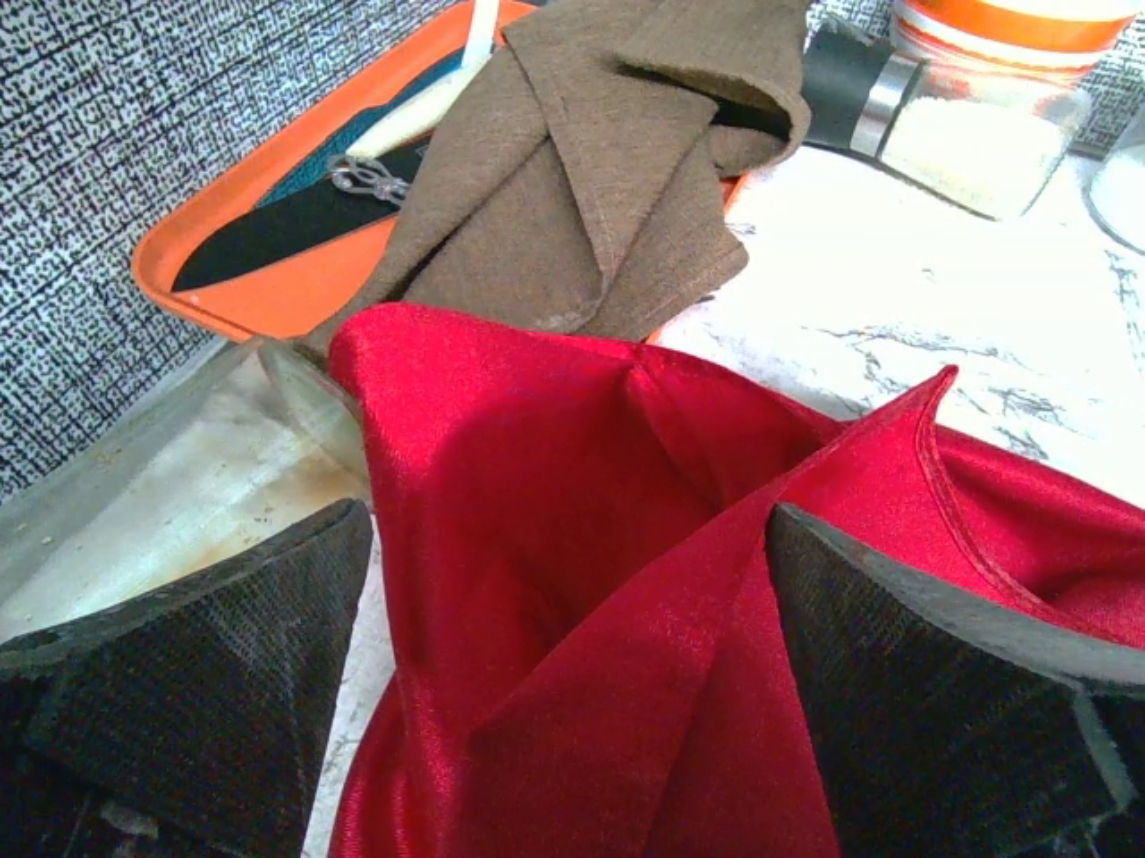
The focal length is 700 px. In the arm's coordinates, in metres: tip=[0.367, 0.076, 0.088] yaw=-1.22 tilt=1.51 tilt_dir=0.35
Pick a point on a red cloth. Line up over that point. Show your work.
Red cloth: pixel (526, 594)
Going straight down, the gripper lands at: (536, 648)
Gap right in the image ≈ -0.003 m
Gap up in the image ≈ 0.010 m
Image right, in the arm's axes = (cos(yaw), sin(yaw)) = (cos(-1.22), sin(-1.22)) = (0.344, -0.939)
Image up, in the arm's axes = (-sin(yaw), cos(yaw)) = (0.939, 0.344)
Move = gap right * image right + gap up * image up = -0.003 * (0.344, -0.939) + 0.010 * (0.939, 0.344) = (0.008, 0.006) m
Goal = tip + move = (0.367, 0.076) + (0.008, 0.006) = (0.375, 0.082) m
Length of the move = sqrt(0.008^2 + 0.006^2) = 0.010 m
Lined up to begin with (within 0.02 m)? 0.010 < 0.02, so yes
